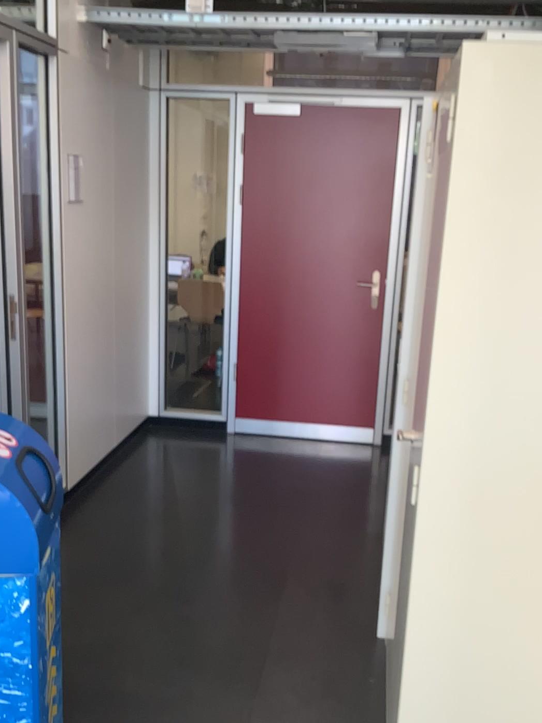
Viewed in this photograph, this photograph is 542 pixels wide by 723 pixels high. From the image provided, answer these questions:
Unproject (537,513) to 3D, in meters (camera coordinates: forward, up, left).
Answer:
(1.86, -0.34, -0.60)

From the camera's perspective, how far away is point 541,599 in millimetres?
1899

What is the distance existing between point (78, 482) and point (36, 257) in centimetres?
123

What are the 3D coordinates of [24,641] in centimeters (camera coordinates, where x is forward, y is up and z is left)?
(164, -56, 49)

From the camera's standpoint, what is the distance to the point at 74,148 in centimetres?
414

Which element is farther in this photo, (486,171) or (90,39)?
(90,39)

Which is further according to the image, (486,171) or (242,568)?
(242,568)

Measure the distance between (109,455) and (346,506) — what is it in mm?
1435

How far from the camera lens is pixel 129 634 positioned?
2996 millimetres

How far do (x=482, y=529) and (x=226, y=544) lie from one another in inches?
82.6

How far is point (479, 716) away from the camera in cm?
197

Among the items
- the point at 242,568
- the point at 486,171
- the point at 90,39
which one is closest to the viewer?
the point at 486,171

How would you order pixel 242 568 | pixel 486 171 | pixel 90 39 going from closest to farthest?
pixel 486 171 → pixel 242 568 → pixel 90 39

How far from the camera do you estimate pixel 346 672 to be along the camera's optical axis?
9.18 feet

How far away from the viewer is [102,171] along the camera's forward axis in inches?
179

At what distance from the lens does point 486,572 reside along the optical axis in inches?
74.9

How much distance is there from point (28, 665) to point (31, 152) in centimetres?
274

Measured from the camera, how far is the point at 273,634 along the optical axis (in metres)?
3.03

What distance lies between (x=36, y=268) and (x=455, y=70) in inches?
105

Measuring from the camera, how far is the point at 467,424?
1.84 meters

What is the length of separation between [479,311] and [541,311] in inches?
5.1

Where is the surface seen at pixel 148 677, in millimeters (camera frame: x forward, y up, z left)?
(2733, -1050, 407)
